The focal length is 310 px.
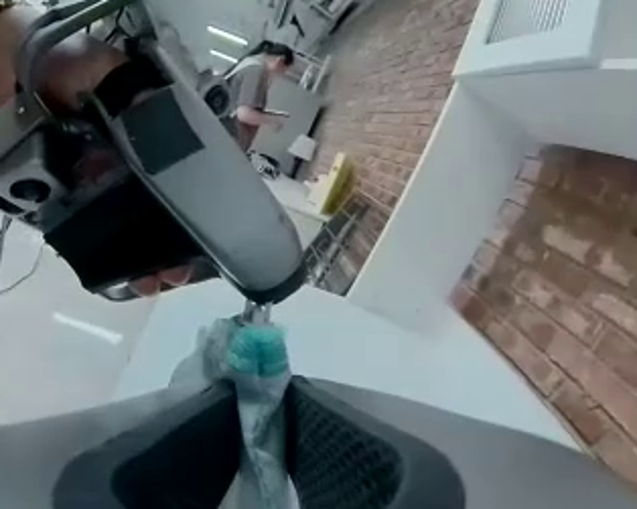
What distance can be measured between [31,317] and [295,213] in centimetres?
127.2

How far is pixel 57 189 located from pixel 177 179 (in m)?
0.075

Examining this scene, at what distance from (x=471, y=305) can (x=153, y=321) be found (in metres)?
0.701

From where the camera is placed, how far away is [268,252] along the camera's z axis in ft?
0.282

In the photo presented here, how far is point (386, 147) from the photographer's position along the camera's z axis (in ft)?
4.515

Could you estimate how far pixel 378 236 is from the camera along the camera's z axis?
1.219 m

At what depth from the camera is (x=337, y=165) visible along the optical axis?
1.494 meters

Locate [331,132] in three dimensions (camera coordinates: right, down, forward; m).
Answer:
(0.115, -0.909, 2.198)

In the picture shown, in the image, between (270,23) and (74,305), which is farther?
(270,23)

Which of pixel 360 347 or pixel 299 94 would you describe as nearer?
pixel 360 347

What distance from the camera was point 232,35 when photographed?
360.5cm

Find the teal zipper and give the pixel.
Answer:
(258, 357)

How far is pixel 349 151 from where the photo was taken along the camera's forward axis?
1757 mm

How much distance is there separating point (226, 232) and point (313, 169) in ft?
7.568

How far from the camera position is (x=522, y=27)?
0.384 metres

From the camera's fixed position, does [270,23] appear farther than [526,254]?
Yes

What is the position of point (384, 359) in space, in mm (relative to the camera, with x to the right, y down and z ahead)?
(114, 180, 517)

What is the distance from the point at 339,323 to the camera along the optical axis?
0.563 meters
